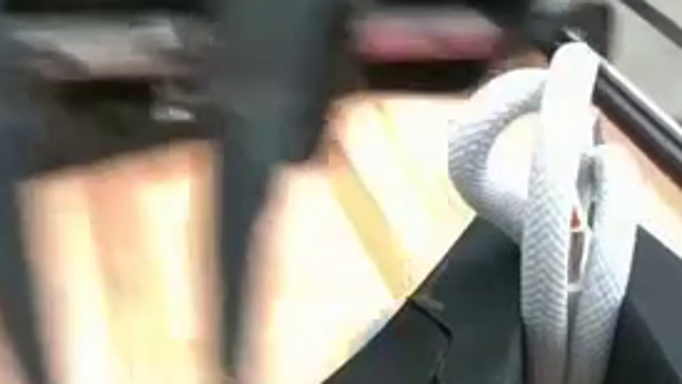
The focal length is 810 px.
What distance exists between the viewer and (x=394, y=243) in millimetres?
499

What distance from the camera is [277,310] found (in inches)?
18.52

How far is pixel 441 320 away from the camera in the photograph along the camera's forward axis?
7.2cm

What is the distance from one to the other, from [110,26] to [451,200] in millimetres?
369

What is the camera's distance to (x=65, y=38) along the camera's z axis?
17.2 cm

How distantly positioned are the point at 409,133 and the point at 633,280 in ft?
1.643

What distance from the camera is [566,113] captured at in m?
0.082

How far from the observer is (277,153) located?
0.472 feet

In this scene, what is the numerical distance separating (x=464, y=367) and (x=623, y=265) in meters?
0.026

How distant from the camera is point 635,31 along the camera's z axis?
2198 mm

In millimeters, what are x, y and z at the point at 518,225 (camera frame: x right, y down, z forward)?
(20, 4, 91)

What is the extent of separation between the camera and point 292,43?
15.5cm

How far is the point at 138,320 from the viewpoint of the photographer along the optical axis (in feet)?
1.559

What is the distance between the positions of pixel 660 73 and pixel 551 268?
7.060ft

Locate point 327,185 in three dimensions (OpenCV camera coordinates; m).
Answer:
(-0.007, -0.005, 0.542)

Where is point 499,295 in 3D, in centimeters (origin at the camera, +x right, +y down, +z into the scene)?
(1.5, 1.0, 7.7)
